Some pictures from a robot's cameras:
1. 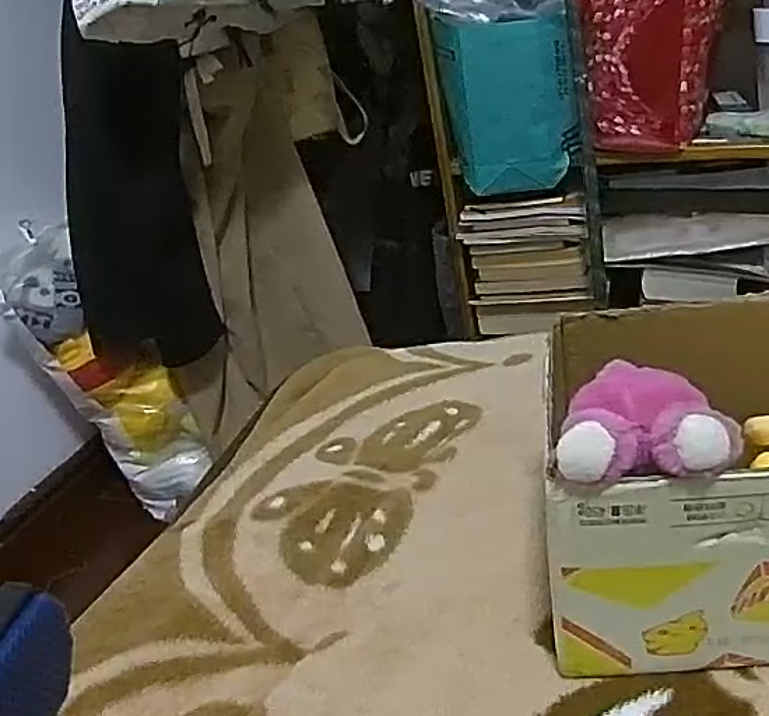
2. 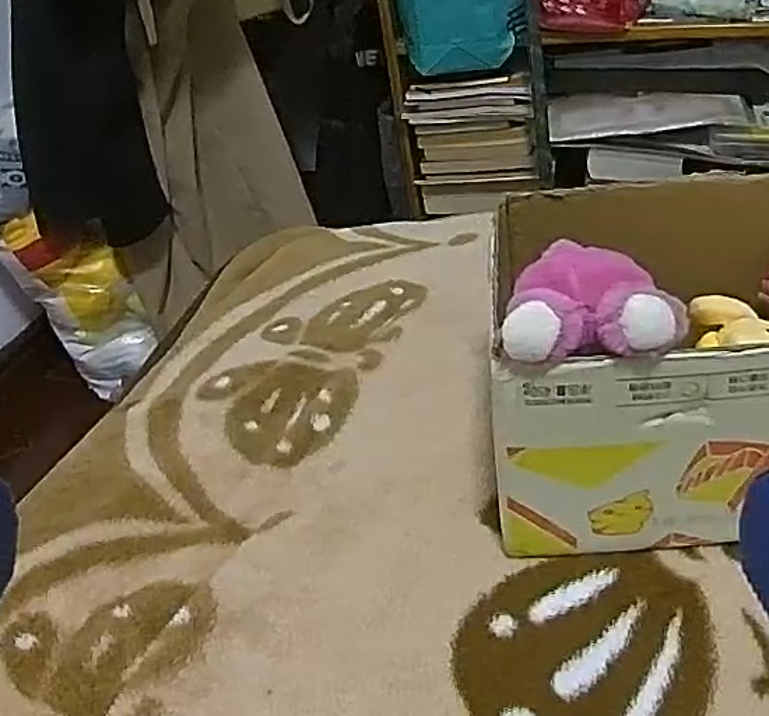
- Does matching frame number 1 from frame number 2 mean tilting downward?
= no
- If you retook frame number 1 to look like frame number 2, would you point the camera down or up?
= down
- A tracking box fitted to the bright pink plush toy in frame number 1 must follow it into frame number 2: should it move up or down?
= up
